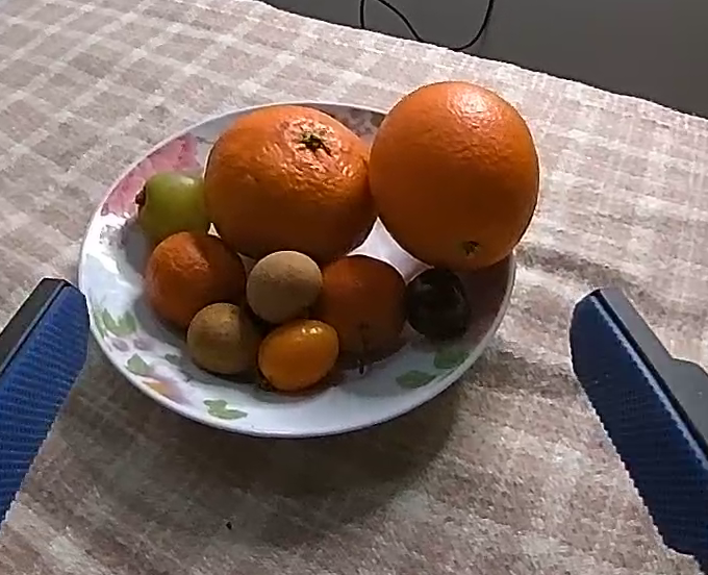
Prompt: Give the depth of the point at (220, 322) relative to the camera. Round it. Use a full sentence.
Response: Along the camera's viewing axis, the point at (220, 322) is 0.23 m out.

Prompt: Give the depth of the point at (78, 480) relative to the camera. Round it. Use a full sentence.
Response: Along the camera's viewing axis, the point at (78, 480) is 0.22 m out.

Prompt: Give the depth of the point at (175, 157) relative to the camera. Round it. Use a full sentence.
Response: Along the camera's viewing axis, the point at (175, 157) is 0.29 m out.

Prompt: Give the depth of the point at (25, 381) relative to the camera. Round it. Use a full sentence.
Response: Along the camera's viewing axis, the point at (25, 381) is 0.09 m out.

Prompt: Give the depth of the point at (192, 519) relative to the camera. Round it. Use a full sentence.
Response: Along the camera's viewing axis, the point at (192, 519) is 0.21 m out.

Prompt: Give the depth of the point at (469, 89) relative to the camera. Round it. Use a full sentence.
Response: Along the camera's viewing axis, the point at (469, 89) is 0.23 m out.

